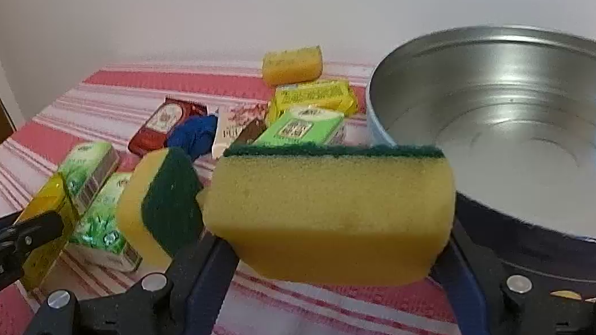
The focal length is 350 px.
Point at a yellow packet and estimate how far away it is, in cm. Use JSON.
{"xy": [322, 93], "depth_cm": 31.3}
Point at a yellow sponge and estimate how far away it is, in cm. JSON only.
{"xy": [306, 214], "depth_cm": 8.8}
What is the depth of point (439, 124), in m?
0.276
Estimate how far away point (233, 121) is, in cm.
28.5
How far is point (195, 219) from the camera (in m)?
0.206
